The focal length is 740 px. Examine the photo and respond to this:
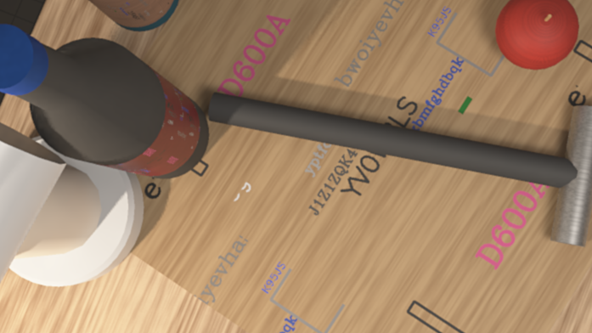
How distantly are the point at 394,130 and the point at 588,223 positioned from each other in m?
0.169

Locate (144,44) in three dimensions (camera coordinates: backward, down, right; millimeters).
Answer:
(-642, -106, -132)

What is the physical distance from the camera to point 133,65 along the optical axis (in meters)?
0.441

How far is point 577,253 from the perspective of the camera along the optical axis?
602 millimetres

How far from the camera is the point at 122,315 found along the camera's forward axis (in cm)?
62.6

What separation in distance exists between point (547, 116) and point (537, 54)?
0.219 ft

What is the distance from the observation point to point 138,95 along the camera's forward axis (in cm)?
43.6

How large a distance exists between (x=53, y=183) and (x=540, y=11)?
375mm

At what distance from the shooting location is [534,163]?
0.585 m

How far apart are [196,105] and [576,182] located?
31.1 cm

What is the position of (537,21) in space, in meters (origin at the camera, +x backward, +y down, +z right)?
(-0.561, -0.110, 0.183)

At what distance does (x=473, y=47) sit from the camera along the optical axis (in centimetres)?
62.1

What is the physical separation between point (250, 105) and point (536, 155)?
23.4cm

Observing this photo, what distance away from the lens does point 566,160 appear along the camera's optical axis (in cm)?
58.7

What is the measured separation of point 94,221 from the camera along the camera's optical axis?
588 mm

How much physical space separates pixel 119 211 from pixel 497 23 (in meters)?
0.339

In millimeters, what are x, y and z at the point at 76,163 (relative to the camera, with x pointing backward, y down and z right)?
(-602, -2, -179)

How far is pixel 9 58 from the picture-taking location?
335 millimetres
